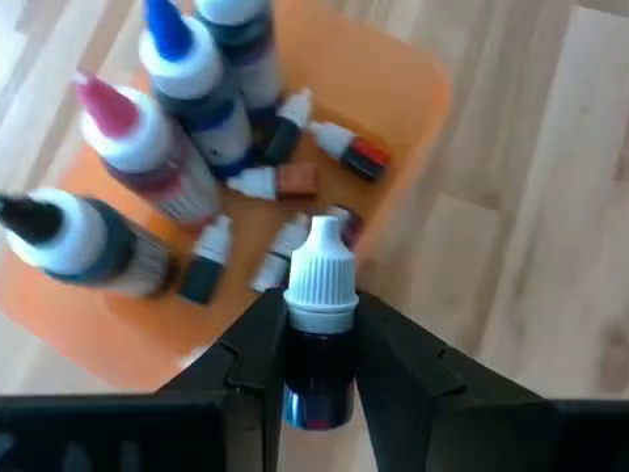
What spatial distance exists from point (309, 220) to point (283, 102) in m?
0.069

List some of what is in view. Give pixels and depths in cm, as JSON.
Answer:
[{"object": "orange tray", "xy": [404, 97], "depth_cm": 25.5}, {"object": "small dropper bottle", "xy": [317, 308], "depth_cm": 9.0}]

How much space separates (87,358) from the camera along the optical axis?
22.1cm

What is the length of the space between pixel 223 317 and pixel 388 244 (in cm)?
9.8

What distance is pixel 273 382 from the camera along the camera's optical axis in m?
0.072

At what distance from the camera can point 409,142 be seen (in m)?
0.248

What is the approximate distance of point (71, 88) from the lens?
0.261 meters

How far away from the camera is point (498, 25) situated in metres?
0.266

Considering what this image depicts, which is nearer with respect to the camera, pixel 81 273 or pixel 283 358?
pixel 283 358

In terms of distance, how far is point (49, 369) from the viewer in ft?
0.723

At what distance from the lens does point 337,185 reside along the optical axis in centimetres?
24.2

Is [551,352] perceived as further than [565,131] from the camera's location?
No

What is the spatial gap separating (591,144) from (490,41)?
0.084 m

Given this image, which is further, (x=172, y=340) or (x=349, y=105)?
(x=349, y=105)

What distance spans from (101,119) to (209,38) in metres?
0.051

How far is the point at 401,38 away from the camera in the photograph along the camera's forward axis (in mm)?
265

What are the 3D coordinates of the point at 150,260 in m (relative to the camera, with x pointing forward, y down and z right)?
(0.195, 0.011, -0.078)

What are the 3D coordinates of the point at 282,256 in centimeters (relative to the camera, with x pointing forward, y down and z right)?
(21.5, 1.0, -1.7)
